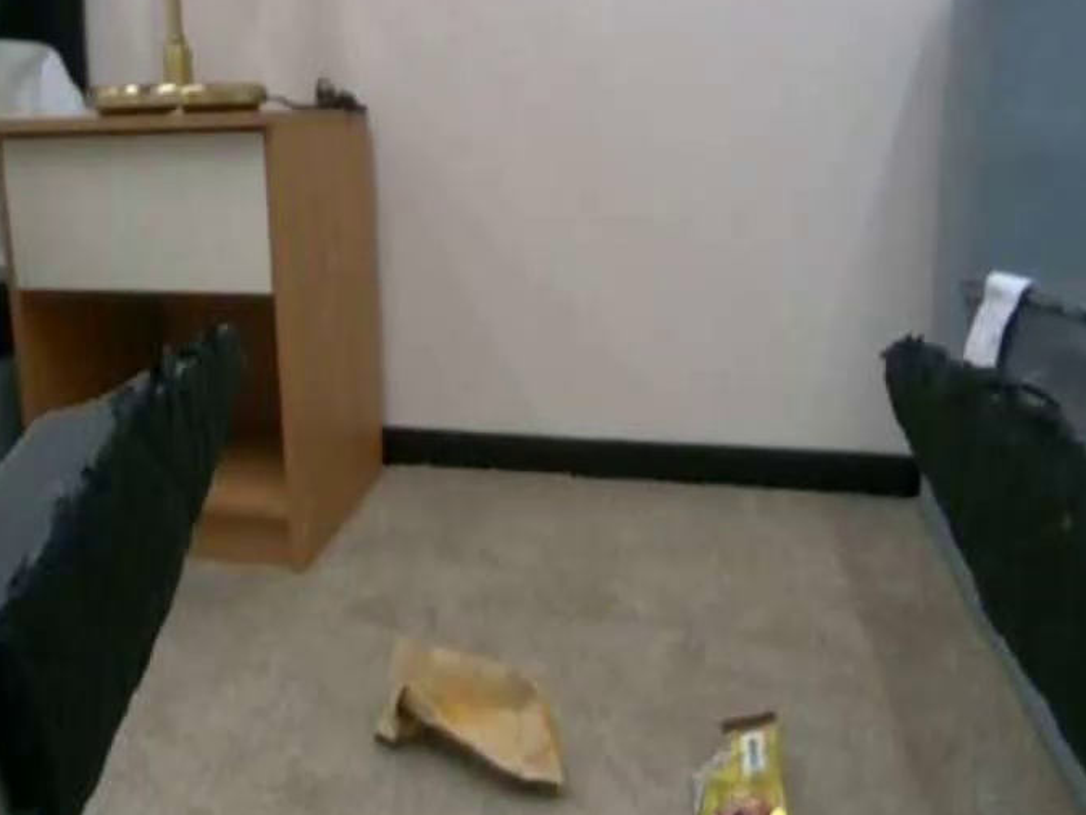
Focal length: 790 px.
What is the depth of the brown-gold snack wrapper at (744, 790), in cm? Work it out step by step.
True size ≈ 7.3 cm
Edge pixels: (694, 793), (782, 788)
Apparent size = √((782 − 694)² + (793 − 788)²) = 88 px
Depth = focal length × true size / apparent size = 790 × 7.3 / 88 = 65.5 cm
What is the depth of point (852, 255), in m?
1.13
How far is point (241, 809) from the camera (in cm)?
67.6
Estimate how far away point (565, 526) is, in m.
1.12
